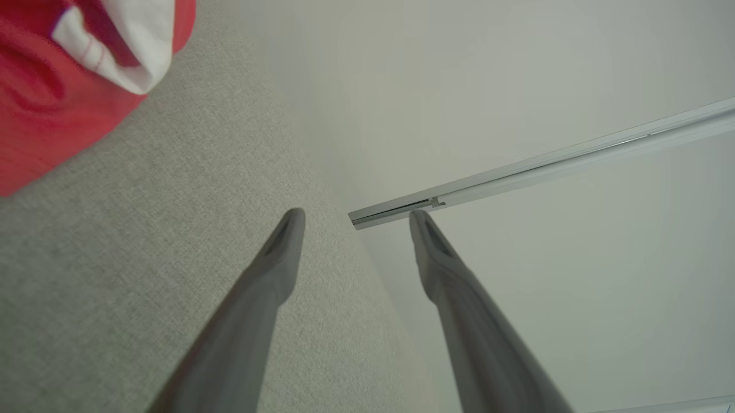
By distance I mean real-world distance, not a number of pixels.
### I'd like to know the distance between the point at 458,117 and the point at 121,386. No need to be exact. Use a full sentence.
distance from the point at 458,117 to the point at 121,386 is roughly 672 mm

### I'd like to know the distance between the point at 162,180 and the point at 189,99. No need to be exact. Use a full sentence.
distance from the point at 162,180 to the point at 189,99 is roughly 72 mm

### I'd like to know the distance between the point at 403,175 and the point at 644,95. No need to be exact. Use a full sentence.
distance from the point at 403,175 to the point at 644,95 is roughly 554 mm

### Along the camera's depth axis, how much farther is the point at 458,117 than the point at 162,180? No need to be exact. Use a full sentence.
Relative to the point at 162,180, the point at 458,117 is further back by 480 mm.

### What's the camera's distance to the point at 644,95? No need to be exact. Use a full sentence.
The z-distance from the camera to the point at 644,95 is 579 mm.

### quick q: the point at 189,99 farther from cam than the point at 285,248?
yes

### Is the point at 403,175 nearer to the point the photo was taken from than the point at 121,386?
no

